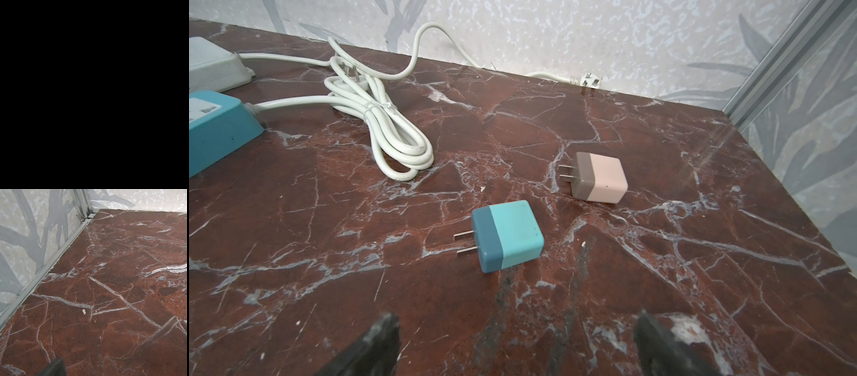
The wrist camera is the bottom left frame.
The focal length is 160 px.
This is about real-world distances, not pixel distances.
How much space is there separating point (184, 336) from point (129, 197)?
376 mm

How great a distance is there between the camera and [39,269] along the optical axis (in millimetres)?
405

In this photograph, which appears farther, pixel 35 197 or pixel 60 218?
pixel 60 218

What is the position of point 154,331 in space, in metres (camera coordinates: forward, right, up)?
(0.178, 0.073, -0.057)

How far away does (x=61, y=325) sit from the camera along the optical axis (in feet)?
0.751

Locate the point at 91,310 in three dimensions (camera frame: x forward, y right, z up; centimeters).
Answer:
(23.0, 0.0, -3.6)

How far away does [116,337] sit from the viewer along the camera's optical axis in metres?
0.191

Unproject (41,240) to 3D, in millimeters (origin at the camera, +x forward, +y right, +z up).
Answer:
(401, -107, 88)

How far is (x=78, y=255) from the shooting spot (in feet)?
1.052

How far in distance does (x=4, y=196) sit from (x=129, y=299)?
0.908 feet

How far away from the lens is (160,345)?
0.544 ft

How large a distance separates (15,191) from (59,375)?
0.339 meters

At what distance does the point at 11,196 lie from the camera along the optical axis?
33.6cm

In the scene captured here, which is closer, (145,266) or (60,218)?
(145,266)

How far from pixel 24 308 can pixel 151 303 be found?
0.185 m

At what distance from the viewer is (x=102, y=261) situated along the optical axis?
0.291 meters

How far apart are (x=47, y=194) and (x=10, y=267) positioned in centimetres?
17.2

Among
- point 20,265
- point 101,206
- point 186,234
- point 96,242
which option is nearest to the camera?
point 186,234

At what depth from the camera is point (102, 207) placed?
472 mm

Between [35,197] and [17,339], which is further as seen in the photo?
[35,197]

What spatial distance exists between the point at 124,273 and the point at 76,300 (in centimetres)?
8.3

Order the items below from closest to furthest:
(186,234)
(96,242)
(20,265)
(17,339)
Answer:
(17,339), (186,234), (96,242), (20,265)

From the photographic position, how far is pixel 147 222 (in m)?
0.340
